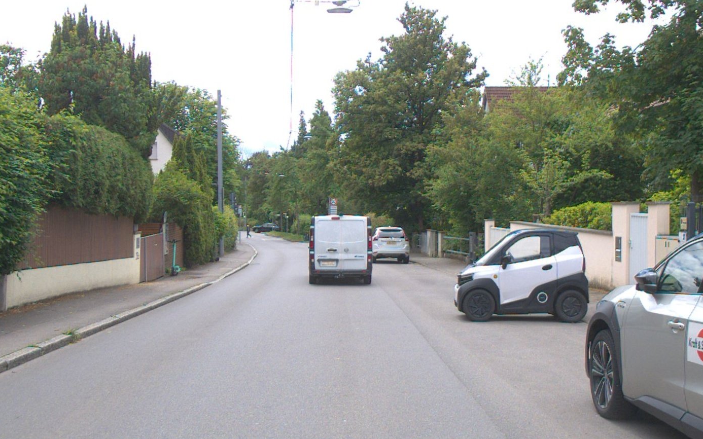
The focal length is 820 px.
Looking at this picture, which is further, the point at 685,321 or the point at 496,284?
the point at 496,284

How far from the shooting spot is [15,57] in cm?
2305

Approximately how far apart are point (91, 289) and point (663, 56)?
1372cm

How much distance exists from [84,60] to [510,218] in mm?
19067

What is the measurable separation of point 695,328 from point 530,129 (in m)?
29.6

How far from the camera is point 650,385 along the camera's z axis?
6.13 m

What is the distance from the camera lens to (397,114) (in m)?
50.2

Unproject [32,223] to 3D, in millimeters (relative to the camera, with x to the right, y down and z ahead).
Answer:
(-5346, 69, 13717)

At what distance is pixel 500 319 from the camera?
14.4m

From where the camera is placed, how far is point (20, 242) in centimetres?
1340

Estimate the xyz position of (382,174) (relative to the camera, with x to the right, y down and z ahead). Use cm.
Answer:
(186, -257, 4866)

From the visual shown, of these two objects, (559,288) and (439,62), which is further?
(439,62)

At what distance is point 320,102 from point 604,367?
67701 mm

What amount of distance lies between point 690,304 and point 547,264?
869cm

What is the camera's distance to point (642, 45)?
62.5ft

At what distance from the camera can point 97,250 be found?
19382 millimetres

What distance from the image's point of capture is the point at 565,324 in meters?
13.7

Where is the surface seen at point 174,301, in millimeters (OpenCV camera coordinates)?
(-4060, 1805, 18745)

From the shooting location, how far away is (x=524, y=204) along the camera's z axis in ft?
108

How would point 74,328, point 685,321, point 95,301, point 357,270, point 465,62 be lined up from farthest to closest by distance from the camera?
point 465,62 > point 357,270 > point 95,301 > point 74,328 > point 685,321

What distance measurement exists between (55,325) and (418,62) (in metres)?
40.7

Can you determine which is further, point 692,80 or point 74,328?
point 692,80

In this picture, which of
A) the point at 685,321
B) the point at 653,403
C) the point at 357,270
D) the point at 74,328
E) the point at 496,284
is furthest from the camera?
the point at 357,270
